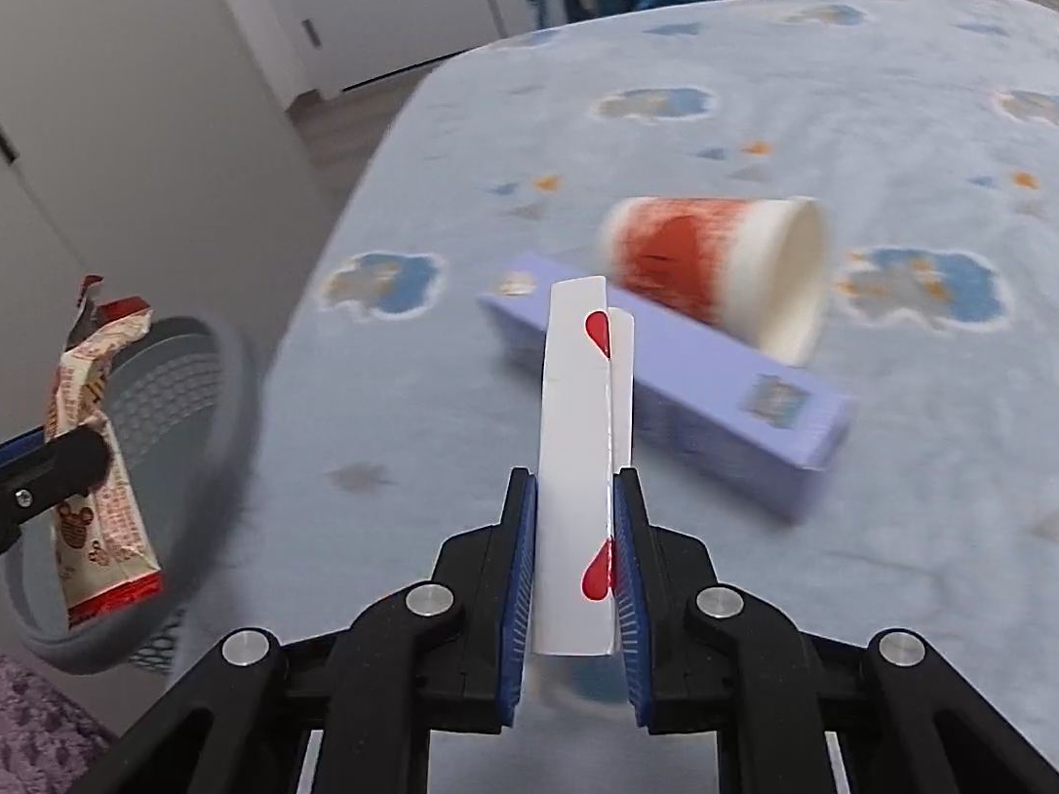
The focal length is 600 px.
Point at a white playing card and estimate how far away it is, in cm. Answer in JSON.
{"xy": [569, 610], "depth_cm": 10.8}
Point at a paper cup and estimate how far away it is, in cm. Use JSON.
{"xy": [743, 266], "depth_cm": 19.7}
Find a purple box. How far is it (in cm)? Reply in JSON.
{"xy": [743, 416], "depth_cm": 17.9}
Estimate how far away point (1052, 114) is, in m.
0.302
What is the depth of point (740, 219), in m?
0.204
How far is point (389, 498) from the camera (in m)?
0.242
